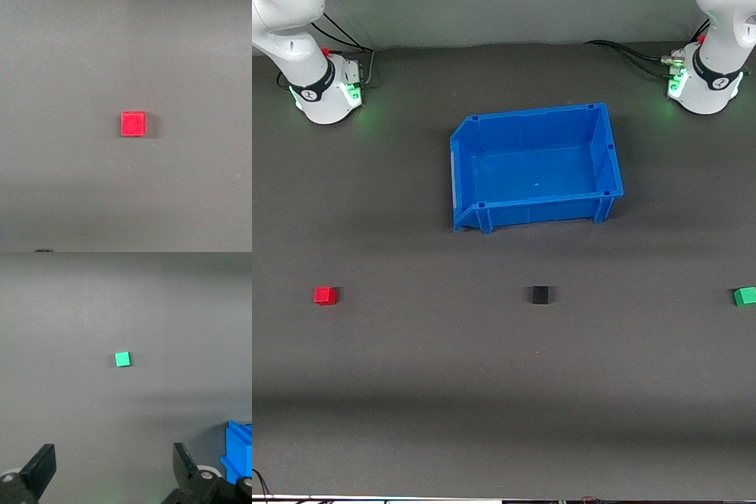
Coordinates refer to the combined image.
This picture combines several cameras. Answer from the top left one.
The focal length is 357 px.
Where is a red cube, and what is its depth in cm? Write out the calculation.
Position in the image: (133, 123)
Opposite edges: (120, 124), (145, 124)
Size in the image = 145 - 120 = 25 px
Actual size ≈ 4.0 cm
Distance = focal length × actual size / size in the image = 357 × 4.0 / 25 = 57.1 cm
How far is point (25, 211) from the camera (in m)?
0.63
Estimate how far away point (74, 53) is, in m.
0.59
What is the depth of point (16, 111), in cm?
60.1
